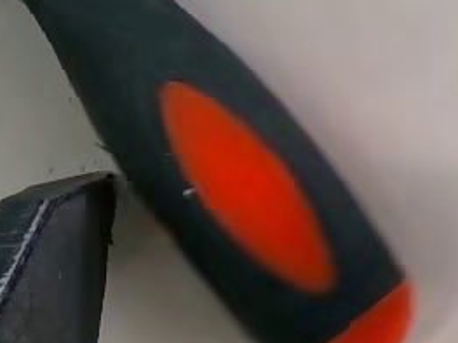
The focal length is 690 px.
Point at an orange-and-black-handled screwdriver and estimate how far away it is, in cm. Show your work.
Pixel: (211, 150)
Endpoints: (84, 102), (191, 18)
Size in the image = √((191 - 84)² + (102 - 18)²) = 136 px
Actual size ≈ 2.0 cm
Depth = focal length × actual size / size in the image = 690 × 2.0 / 136 = 10.1 cm
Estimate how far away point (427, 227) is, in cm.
10.5
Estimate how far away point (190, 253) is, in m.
0.10
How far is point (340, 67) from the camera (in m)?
0.11
